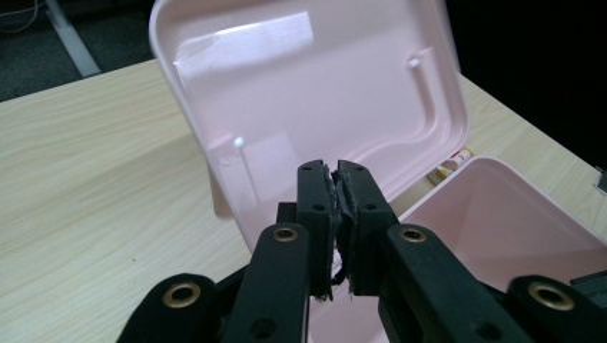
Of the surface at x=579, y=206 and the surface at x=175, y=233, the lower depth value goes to the surface at x=175, y=233.
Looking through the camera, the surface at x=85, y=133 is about 36 centimeters away.
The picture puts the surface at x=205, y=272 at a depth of 29 centimeters.
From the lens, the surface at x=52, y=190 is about 31 centimeters away.
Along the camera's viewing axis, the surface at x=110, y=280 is 27 centimeters out.
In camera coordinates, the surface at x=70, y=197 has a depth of 31 centimeters.
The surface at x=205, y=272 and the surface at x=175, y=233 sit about 5 centimeters from each other.
